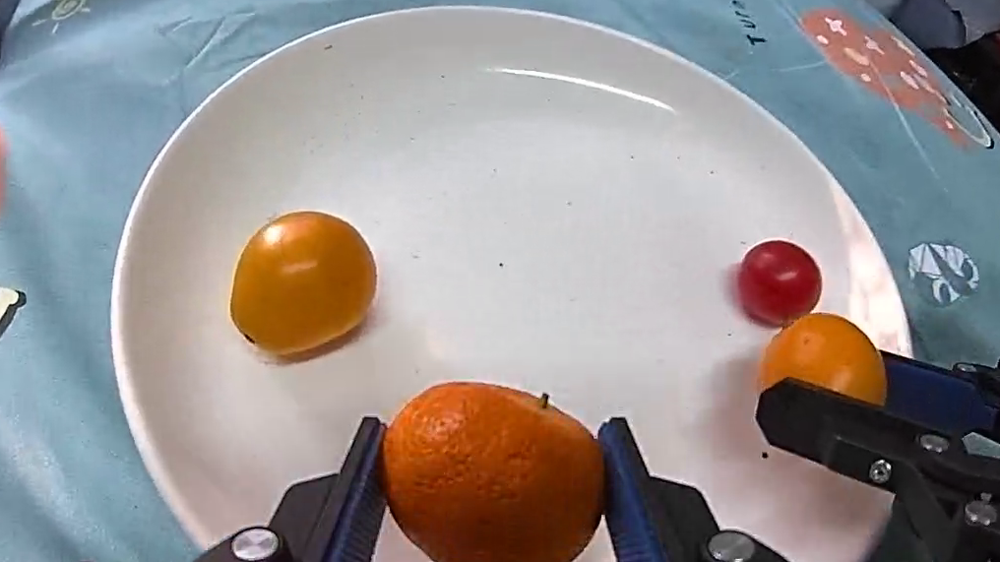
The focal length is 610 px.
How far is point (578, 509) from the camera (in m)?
0.104
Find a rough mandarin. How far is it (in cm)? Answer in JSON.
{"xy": [494, 482], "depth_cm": 10.0}
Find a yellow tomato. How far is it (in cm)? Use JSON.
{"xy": [302, 283], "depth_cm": 14.9}
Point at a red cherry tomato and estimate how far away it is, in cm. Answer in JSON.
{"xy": [780, 281], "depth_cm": 18.8}
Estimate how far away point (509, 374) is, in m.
0.180
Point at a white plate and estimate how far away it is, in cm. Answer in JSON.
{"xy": [551, 126], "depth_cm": 24.4}
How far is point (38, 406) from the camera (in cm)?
14.9
